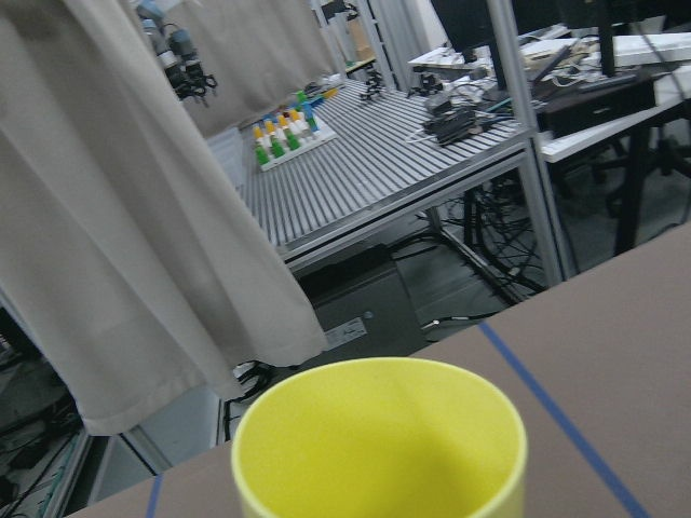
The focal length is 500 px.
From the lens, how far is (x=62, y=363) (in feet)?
3.55

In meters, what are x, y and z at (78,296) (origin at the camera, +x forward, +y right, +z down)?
(1.081, -0.577, 0.076)

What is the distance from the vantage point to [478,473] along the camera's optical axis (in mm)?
152

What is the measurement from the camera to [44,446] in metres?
2.22

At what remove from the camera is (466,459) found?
158 millimetres

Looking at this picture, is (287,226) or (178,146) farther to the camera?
(287,226)

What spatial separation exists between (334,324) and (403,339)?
22.5cm

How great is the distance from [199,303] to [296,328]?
23.7cm

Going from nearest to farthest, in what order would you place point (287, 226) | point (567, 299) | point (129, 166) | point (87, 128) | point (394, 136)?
point (567, 299) < point (87, 128) < point (129, 166) < point (287, 226) < point (394, 136)

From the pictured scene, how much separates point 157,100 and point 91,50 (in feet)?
0.59

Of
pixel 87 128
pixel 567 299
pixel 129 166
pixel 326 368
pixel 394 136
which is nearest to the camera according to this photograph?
pixel 326 368

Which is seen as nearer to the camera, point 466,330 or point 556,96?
point 466,330

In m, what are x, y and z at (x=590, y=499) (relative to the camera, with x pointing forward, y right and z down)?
(0.354, 0.174, 0.169)

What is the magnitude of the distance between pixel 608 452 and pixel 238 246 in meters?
0.81

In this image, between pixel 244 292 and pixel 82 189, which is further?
pixel 244 292

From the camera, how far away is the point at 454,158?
1.16m

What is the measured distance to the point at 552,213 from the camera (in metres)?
1.22

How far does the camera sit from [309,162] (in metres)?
1.70

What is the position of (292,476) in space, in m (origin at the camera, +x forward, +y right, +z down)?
(0.156, -0.017, 0.067)

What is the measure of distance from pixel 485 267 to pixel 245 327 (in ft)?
3.90

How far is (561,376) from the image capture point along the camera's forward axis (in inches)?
17.95

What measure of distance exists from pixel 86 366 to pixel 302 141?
1.12m

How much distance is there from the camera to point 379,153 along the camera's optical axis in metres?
1.44
